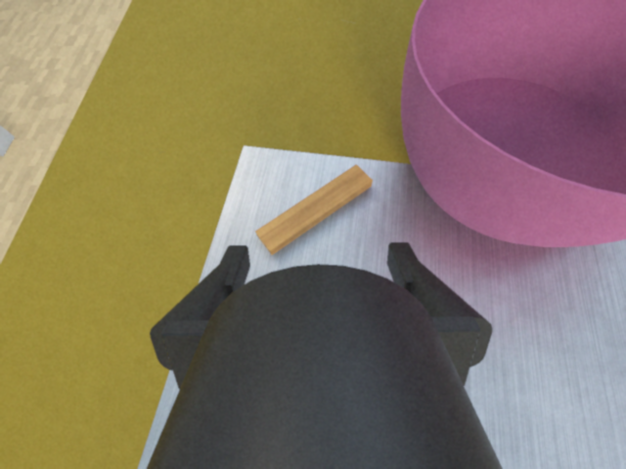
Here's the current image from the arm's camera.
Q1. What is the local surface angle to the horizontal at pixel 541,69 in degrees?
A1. 66°.

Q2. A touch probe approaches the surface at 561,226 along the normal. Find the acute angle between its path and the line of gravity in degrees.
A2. 84°.

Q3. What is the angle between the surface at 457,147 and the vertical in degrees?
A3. 2°.

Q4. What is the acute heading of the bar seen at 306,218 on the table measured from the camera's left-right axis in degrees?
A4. 37°.

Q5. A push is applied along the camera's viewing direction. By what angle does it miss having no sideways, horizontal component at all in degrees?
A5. 26°.

